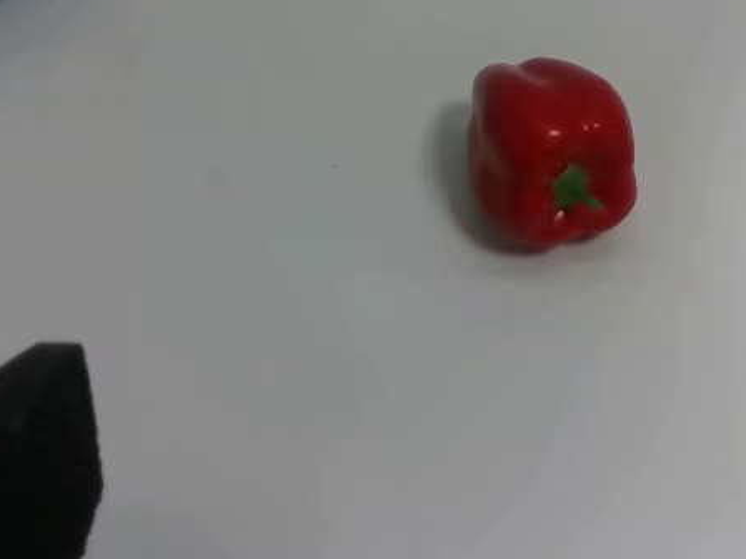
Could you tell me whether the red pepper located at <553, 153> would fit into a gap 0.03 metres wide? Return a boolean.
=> False
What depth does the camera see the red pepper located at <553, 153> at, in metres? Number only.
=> 0.420
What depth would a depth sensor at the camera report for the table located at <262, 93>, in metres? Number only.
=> 0.510
